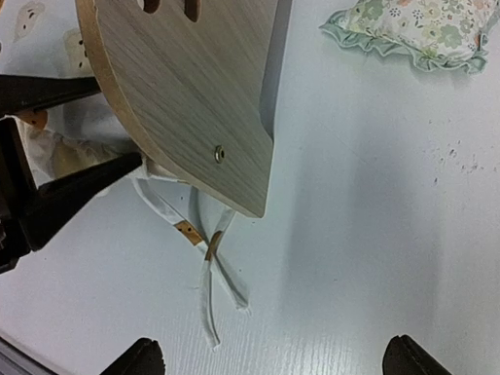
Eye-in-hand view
From the camera's view, the hand is located, with respect to the headboard @ x=181, y=80, on the right.
Best lateral move for the gripper to clear the pillow @ x=429, y=2: left.
the headboard @ x=181, y=80 is the destination; in depth from the camera, the pillow @ x=429, y=2 goes closer
